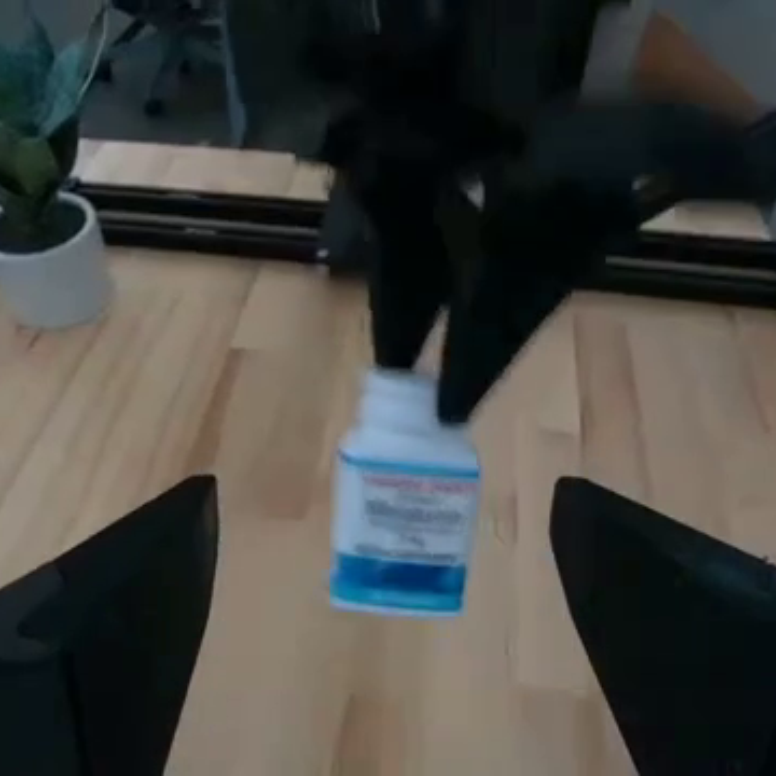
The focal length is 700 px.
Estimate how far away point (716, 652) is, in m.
0.070
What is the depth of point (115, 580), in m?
0.070
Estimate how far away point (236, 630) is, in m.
0.417
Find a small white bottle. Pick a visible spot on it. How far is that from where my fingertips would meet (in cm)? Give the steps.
Where the fingertips would meet: pixel (399, 516), depth ≈ 11.0 cm
Small white bottle: pixel (408, 455), depth ≈ 23.2 cm
Ahead = object depth − fingertip depth = 23.2 − 11.0 = 12.2 cm
Right of the fingertips ≈ 1.4 cm
Down from the fingertips ≈ 0.1 cm
Distance = √(ahead² + right² + down²) = √(12.2² + 1.4² + 0.1²) = 12.3 cm
